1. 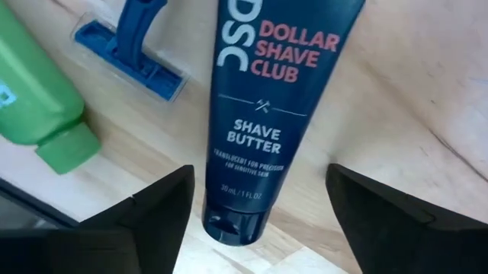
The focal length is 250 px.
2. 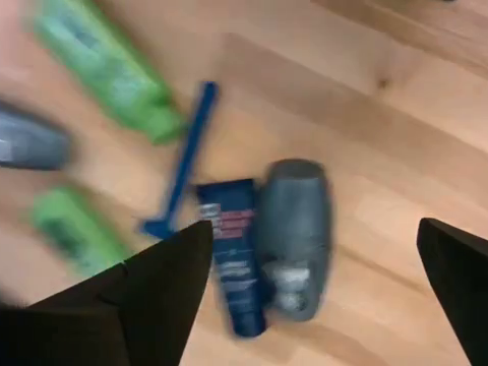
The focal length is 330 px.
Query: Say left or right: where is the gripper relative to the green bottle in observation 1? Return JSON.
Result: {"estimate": "right"}
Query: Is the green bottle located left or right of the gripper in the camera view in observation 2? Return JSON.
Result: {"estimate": "left"}
